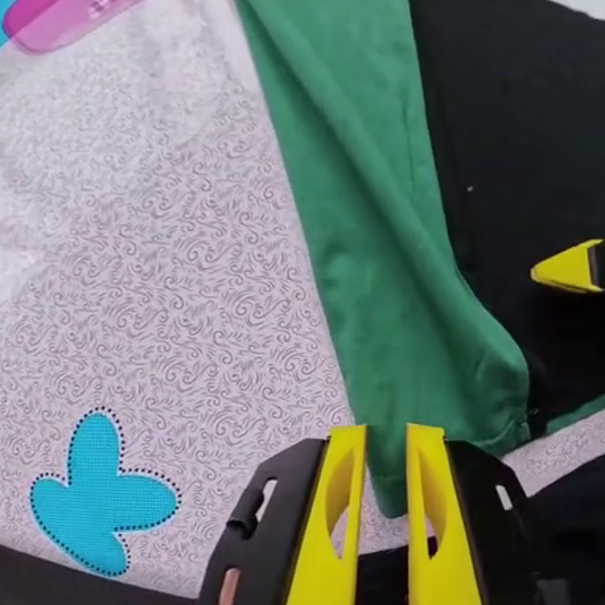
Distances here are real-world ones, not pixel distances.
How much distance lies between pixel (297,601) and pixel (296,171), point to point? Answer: About 7.0 in
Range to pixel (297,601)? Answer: About 2.2 in
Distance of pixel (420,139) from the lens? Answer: About 7.7 in
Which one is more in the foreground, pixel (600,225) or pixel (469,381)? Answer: Pixel (469,381)
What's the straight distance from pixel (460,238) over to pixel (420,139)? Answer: About 2.3 in
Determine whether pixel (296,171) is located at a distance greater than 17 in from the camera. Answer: No
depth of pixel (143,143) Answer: About 7.3 in
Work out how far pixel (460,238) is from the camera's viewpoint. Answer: About 7.6 in
